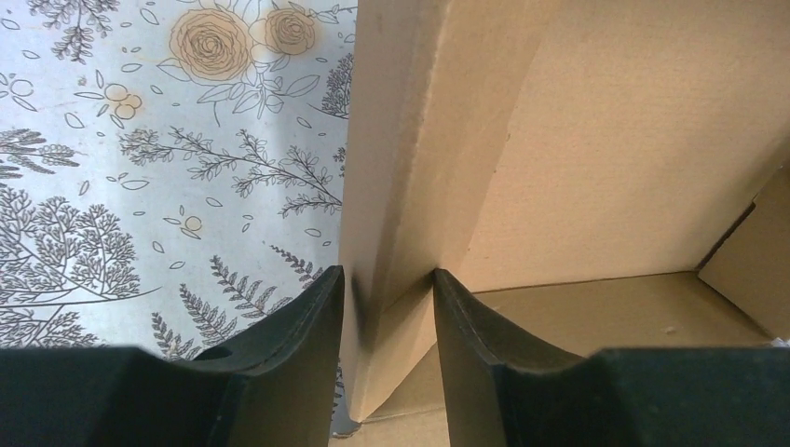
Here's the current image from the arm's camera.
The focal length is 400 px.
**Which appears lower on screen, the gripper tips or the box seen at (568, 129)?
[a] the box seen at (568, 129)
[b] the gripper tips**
b

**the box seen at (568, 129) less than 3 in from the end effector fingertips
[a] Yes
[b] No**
b

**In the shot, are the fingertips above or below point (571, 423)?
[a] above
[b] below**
a

